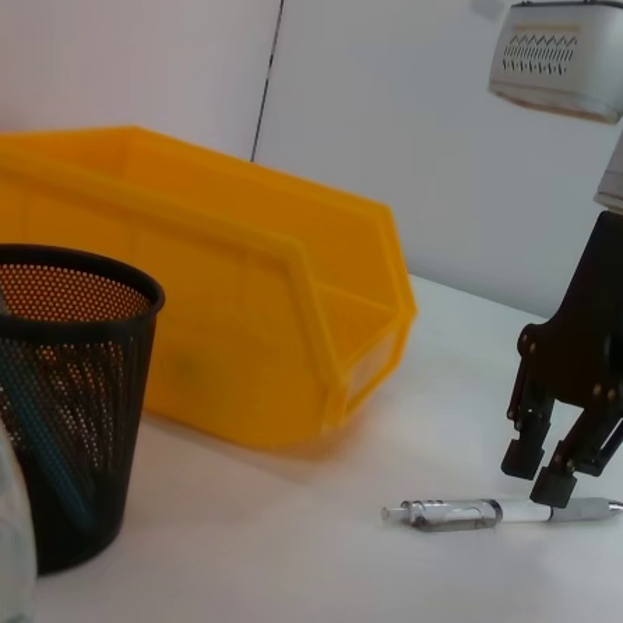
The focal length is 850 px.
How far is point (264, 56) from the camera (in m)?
0.840
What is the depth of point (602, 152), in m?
0.787
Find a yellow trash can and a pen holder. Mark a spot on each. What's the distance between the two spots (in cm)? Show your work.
Yellow trash can: at (270, 303), depth ≈ 40.0 cm
Pen holder: at (59, 415), depth ≈ 29.0 cm
Offset in the image plane ≈ 6.2 cm
Depth offset = 40.0 − 29.0 = 11.0 cm
Straight-line distance = √(offset in the image plane² + depth offset²) = √(6.2² + 11.0²) = 12.6 cm
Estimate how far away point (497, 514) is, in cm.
42.8
